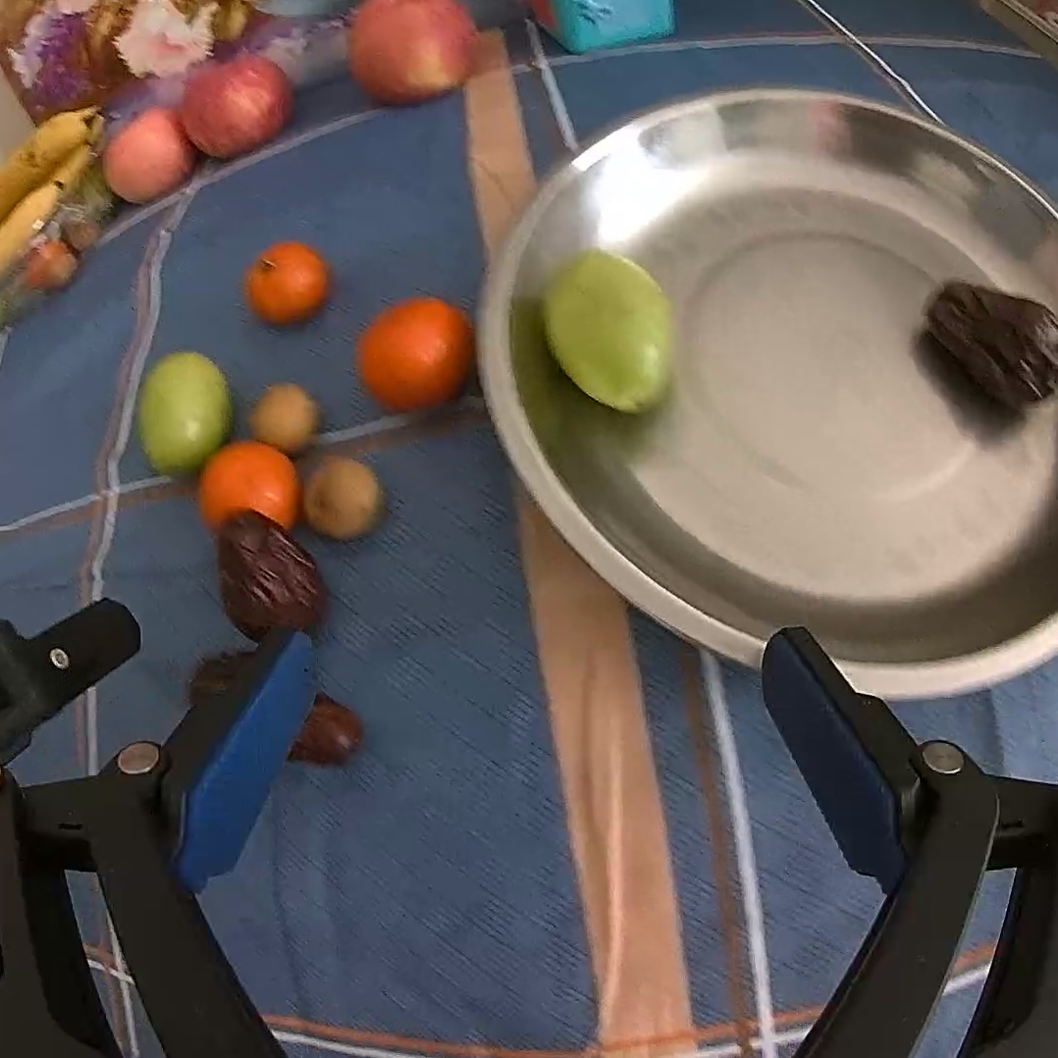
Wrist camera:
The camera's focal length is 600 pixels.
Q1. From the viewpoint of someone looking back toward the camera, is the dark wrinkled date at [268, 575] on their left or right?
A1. Right.

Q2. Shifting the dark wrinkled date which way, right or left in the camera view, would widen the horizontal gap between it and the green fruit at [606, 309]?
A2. Left.

